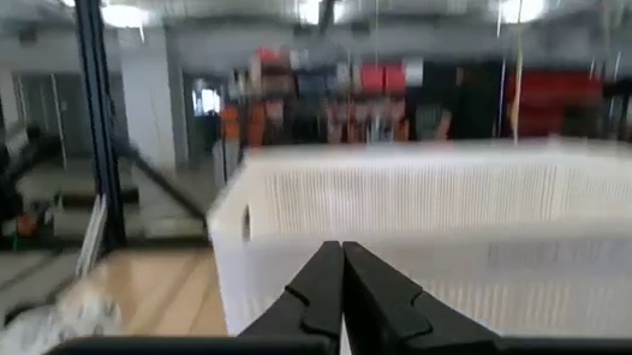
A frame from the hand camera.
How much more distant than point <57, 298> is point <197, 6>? 382.8 centimeters
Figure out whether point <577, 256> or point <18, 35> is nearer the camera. Point <577, 256>
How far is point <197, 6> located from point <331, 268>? 490.6 centimeters
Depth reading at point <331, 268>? 8.5 centimeters
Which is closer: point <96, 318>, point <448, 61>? Point <96, 318>
